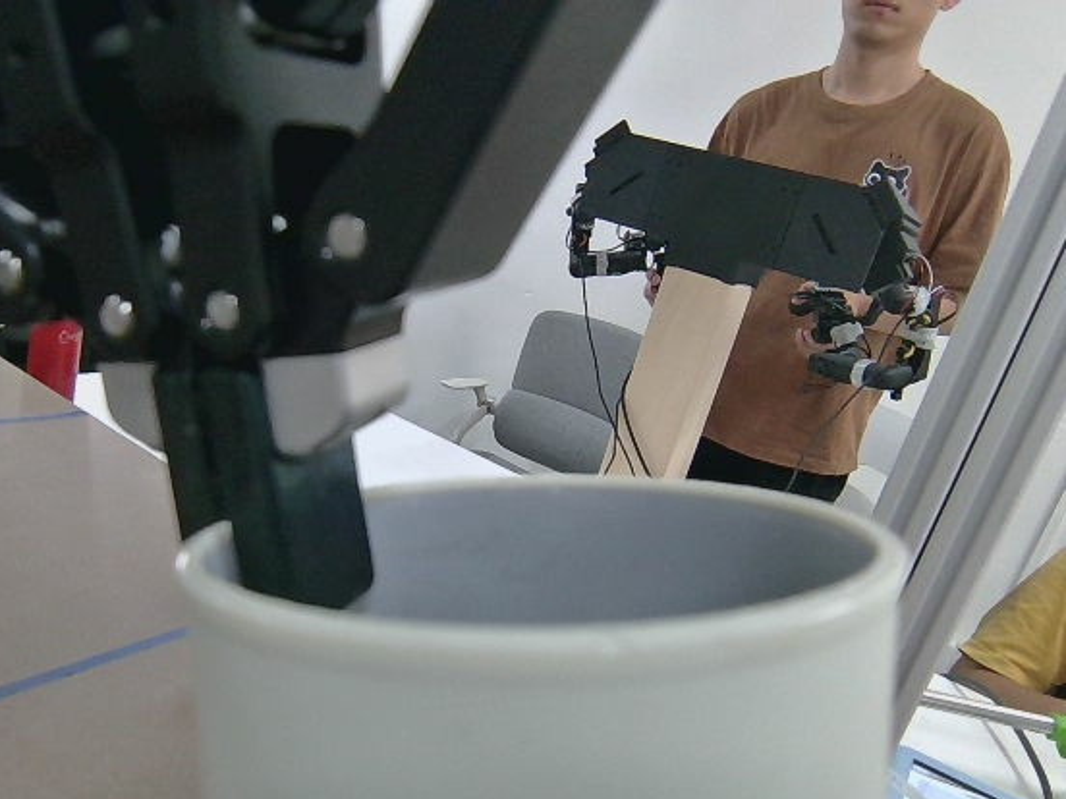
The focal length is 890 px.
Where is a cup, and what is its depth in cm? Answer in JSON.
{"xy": [545, 734], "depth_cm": 8.1}
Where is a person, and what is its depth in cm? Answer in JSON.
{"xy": [815, 120], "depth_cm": 155.9}
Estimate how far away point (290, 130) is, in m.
0.11
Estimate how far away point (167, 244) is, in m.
0.12
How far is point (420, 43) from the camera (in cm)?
8.8
